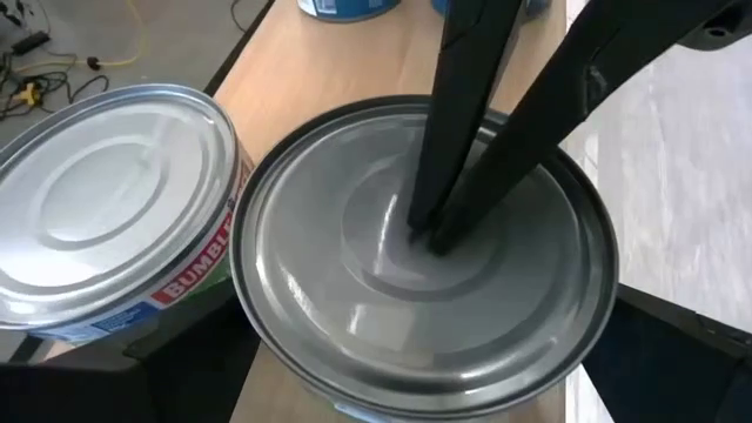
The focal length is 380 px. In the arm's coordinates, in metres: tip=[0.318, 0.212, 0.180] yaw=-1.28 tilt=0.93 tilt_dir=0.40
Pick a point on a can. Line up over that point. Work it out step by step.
Can: at (424, 336)
Going straight down, the gripper lands at: (414, 281)
Error right in the image ≈ 0.003 m
Error up in the image ≈ -0.022 m
Image right, in the arm's axes = (cos(yaw), sin(yaw)) = (cos(-1.28), sin(-1.28)) = (0.287, -0.958)
Image up, in the arm's axes = (-sin(yaw), cos(yaw)) = (0.958, 0.287)
Move = error right * image right + error up * image up = 0.003 * (0.287, -0.958) + (-0.022) * (0.958, 0.287) = (-0.020, -0.009) m
Goal = tip + move = (0.318, 0.212) + (-0.020, -0.009) = (0.298, 0.203) m
Distance to move = sqrt((-0.020)^2 + (-0.009)^2) = 0.022 m
Lined up to begin with (within 0.02 m)? 0.022 >= 0.02, so no
